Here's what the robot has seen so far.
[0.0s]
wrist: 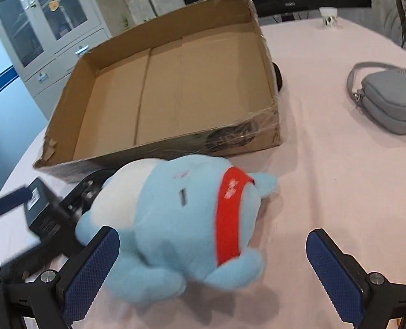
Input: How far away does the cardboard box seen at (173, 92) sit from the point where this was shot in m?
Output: 0.404
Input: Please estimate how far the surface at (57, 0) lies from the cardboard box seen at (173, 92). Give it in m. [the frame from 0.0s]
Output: 1.167
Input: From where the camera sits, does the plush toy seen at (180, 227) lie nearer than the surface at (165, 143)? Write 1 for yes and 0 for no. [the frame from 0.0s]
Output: 1
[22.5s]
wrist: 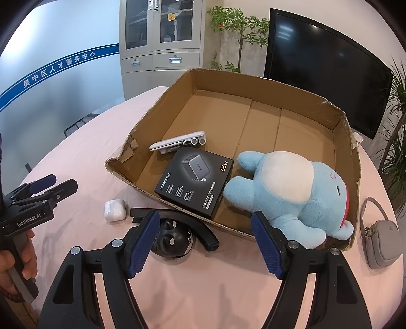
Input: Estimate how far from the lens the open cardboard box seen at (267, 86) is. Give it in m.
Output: 0.329
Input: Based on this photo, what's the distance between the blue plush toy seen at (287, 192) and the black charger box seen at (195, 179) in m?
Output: 0.134
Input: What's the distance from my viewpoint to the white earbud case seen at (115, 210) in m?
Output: 0.234
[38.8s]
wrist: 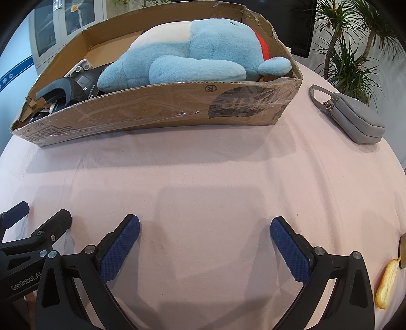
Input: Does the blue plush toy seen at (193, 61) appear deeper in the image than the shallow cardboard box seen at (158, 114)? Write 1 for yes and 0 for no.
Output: 0
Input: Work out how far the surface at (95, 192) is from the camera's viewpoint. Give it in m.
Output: 0.122
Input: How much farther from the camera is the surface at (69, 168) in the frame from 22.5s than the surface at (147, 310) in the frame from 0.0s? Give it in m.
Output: 0.133
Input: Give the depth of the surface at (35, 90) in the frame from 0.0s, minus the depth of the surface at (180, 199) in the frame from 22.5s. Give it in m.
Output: 0.973
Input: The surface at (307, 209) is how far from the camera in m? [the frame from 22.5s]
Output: 0.165
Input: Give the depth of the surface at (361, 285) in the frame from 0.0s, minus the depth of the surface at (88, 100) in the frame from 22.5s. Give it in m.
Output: -0.998
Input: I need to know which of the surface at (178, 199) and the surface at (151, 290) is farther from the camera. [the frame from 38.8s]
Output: surface at (178, 199)
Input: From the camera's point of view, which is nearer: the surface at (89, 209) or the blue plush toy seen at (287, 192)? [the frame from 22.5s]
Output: blue plush toy seen at (287, 192)
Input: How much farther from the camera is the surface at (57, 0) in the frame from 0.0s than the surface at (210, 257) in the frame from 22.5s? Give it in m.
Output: 0.598
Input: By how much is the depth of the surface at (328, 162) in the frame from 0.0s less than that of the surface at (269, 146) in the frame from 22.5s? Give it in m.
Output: 0.060
